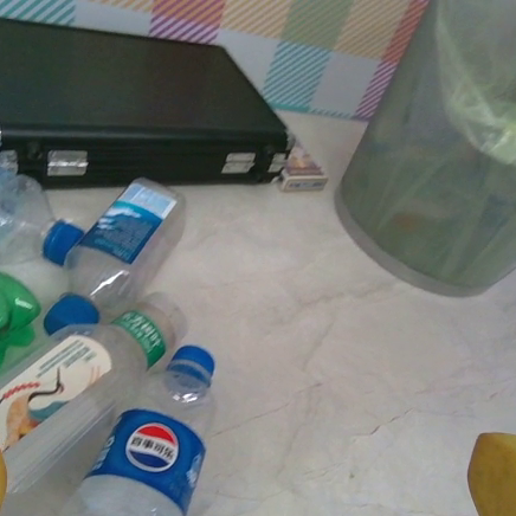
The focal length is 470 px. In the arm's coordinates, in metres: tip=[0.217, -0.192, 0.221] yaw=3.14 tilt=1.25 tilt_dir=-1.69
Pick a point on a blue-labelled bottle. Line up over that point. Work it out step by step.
Blue-labelled bottle: at (144, 469)
Spot straight below the gripper: below the image
Error right in the image ≈ 0.002 m
Error up in the image ≈ 0.056 m
Image right, in the arm's axes = (cos(yaw), sin(yaw)) = (cos(3.14), sin(3.14)) = (-1.000, 0.002)
Image up, in the arm's axes = (-sin(yaw), cos(yaw)) = (-0.002, -1.000)
Move = error right × image right + error up × image up = 0.002 × (-1.000, 0.002) + 0.056 × (-0.002, -1.000) = (-0.002, -0.056) m
New position = tip + move = (0.217, -0.192) + (-0.002, -0.056) = (0.215, -0.248) m
Length of the move = √((-0.002)² + (-0.056)²) = 0.056 m
Lined up before the move (within 0.02 m)? 0.056 ≥ 0.02, so no
